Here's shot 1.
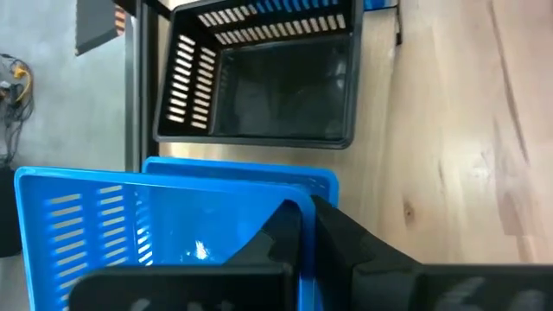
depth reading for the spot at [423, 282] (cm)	3.5
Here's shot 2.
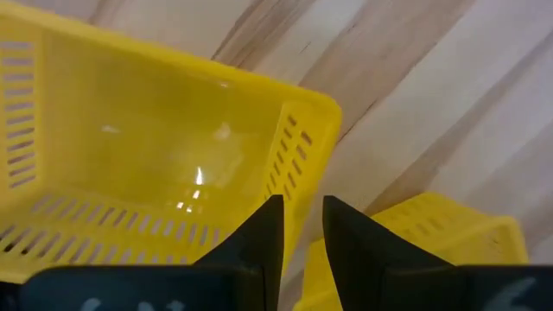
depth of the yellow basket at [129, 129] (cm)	16.4
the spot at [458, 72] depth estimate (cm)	16.5
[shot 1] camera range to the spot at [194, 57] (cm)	25.1
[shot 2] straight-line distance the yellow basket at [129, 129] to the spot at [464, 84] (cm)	20.2
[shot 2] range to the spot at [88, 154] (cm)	16.7
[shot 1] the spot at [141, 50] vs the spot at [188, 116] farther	spot at [141, 50]
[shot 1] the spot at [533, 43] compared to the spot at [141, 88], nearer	spot at [533, 43]
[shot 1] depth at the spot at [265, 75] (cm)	25.4
